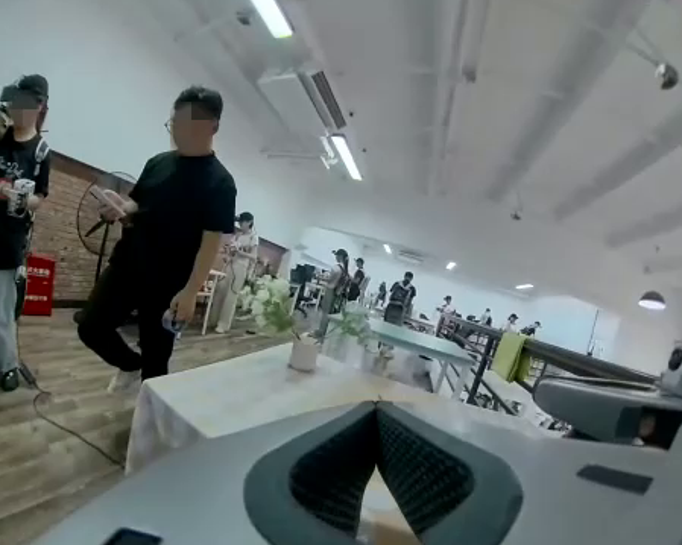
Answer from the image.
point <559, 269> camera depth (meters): 3.543
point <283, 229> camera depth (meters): 4.983
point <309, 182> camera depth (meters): 5.237
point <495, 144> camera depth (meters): 2.629
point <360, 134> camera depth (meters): 3.481
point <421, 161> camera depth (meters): 3.694
